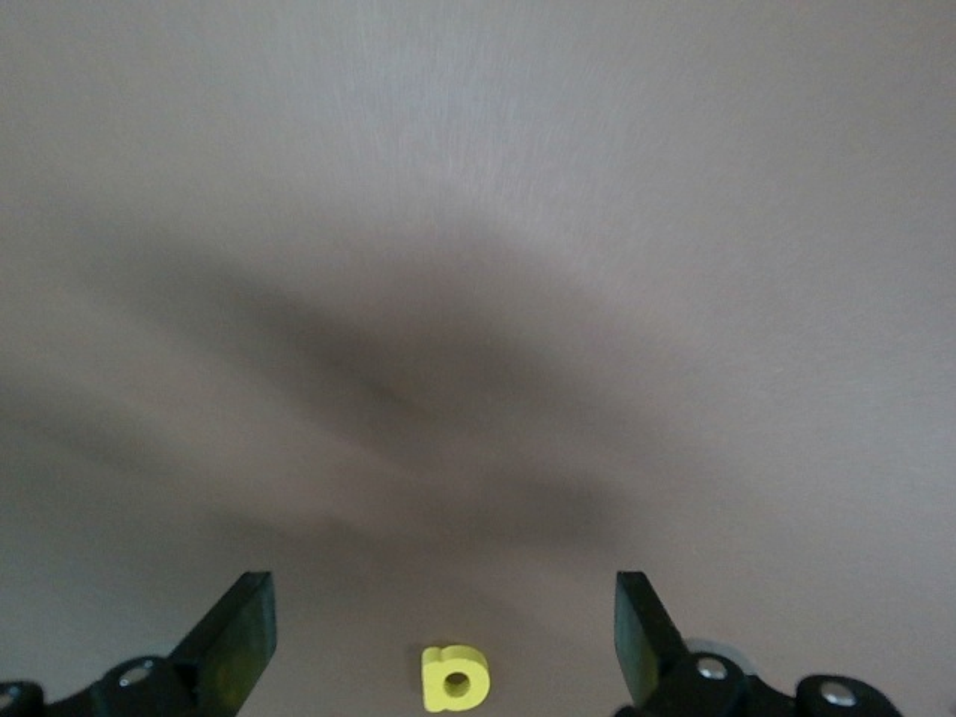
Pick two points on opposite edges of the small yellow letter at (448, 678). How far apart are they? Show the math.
True span ≈ 2.5 cm
Edge pixels: (423, 680), (489, 676)
Span in the image = √((489 - 423)² + (680 - 676)²) = 66 px
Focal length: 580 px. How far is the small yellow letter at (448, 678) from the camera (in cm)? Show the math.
Depth = focal length × true span / span in the image = 580 × 2.5 / 66 = 22.0 cm
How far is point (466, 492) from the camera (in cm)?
20.3
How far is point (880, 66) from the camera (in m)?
0.174
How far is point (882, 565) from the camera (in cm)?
22.3
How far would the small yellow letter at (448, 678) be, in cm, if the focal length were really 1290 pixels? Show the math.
Depth = focal length × true span / span in the image = 1290 × 2.5 / 66 = 48.9 cm
